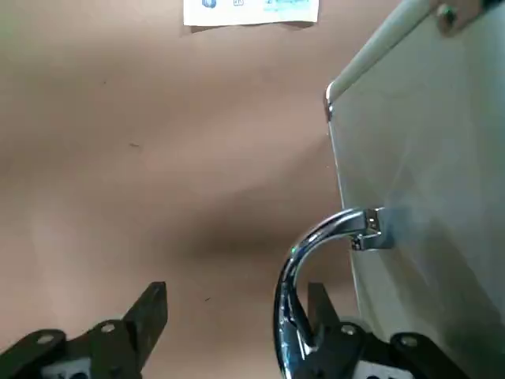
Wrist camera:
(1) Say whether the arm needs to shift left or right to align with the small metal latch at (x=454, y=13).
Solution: right
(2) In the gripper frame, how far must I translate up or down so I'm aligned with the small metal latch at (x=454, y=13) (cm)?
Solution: 11.0 centimeters up
